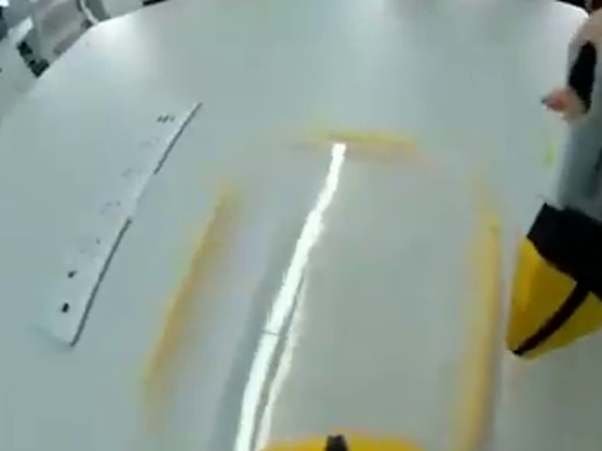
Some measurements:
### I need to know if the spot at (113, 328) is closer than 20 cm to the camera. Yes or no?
No

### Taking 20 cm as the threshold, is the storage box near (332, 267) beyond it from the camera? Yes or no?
Yes

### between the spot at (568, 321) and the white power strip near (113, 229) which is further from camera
The white power strip near (113, 229)

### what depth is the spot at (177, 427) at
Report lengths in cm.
19.7 cm

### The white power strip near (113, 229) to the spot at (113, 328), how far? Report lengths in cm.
9.8 cm

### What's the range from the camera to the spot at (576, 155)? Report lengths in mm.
96 mm

